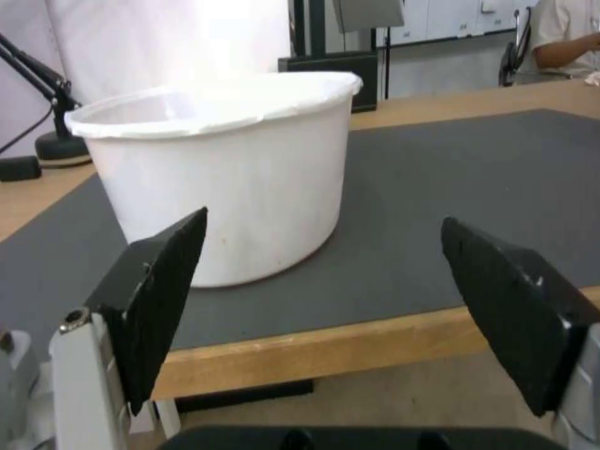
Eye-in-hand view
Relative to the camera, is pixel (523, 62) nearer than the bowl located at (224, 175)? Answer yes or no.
no
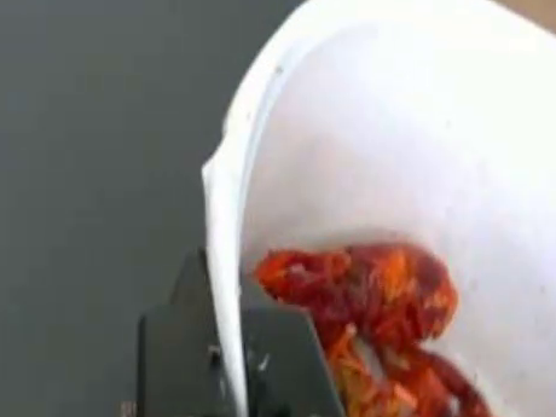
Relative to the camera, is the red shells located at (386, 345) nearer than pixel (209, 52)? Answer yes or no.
yes
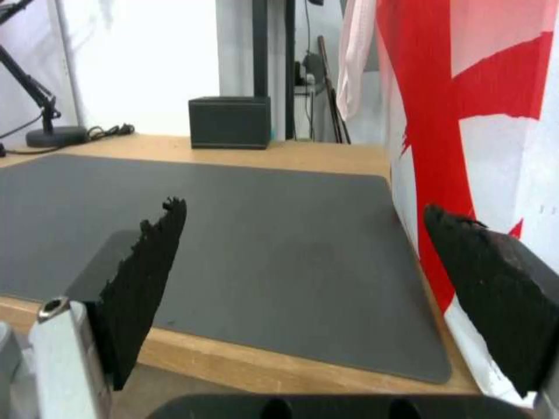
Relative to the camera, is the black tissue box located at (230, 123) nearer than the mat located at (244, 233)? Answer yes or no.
no
